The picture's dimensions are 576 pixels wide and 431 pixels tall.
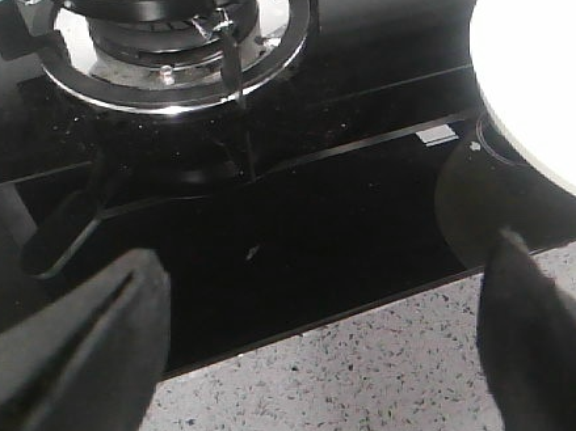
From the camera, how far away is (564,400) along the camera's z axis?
86mm

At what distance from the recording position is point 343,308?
0.997 feet

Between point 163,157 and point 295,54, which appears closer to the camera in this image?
point 163,157

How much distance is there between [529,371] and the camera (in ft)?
0.32

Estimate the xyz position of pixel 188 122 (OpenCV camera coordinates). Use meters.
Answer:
(-0.058, -0.055, 0.378)

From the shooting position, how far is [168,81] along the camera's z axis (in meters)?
0.39

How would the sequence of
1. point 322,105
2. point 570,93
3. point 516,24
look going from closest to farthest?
point 570,93
point 516,24
point 322,105

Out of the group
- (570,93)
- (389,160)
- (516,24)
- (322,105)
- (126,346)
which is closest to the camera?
(126,346)

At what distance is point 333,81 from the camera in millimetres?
394

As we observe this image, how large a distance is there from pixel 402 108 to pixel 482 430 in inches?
7.36

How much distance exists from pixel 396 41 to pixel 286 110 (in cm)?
9.6

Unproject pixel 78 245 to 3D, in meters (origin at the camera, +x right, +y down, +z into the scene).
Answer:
(-0.103, 0.014, 0.331)

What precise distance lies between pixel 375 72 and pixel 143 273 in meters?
0.32

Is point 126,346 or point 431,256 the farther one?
point 431,256

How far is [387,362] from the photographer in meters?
0.29

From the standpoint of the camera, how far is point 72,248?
1.086 feet

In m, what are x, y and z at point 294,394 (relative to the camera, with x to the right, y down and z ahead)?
(0.003, 0.076, 0.284)

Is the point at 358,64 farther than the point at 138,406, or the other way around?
the point at 358,64

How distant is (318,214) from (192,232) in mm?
64

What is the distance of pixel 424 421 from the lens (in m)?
0.27

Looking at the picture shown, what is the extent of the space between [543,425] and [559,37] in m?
0.27

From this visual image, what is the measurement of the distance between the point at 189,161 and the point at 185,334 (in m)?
0.10

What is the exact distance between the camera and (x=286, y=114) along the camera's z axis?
379 mm
